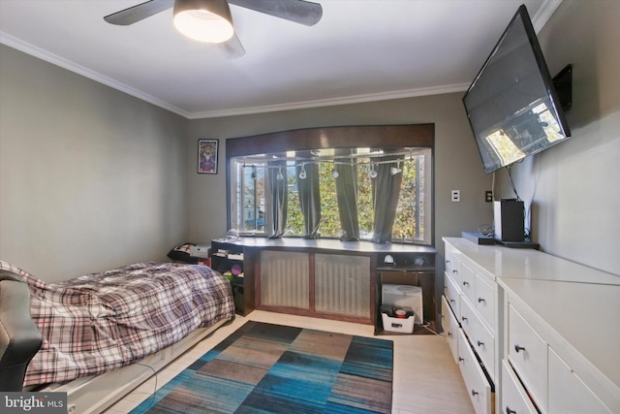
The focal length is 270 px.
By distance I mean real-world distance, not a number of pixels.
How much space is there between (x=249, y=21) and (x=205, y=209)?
248 cm

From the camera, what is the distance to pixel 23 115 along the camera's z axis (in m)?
2.08

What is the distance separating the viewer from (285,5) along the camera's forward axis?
1305 mm

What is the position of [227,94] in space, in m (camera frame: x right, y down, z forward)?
(-0.93, -1.26, 2.99)

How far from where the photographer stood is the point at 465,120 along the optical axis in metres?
2.68

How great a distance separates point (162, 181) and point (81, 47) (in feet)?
4.97

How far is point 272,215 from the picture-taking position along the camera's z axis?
11.4 ft

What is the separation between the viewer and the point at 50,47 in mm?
2104

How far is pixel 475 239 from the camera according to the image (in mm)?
1983

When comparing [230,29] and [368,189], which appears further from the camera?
[368,189]

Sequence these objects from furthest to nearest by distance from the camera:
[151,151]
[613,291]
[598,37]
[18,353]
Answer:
1. [151,151]
2. [598,37]
3. [613,291]
4. [18,353]

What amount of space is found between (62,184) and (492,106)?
3411 millimetres

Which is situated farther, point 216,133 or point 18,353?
point 216,133

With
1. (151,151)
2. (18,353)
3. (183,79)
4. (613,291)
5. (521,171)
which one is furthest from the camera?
(151,151)

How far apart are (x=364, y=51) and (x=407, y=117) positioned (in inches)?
38.6

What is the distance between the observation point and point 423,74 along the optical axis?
2482 mm

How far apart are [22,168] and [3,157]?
126mm

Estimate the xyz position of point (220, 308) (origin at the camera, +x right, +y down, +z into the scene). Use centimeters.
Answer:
(-88, 100, 263)

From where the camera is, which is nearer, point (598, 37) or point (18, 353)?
point (18, 353)

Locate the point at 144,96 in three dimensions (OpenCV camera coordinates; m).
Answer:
(-1.87, -1.25, 3.02)

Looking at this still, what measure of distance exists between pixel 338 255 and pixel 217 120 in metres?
2.40

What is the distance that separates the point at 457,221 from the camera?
2.74 metres

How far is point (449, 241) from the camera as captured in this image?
84.6 inches
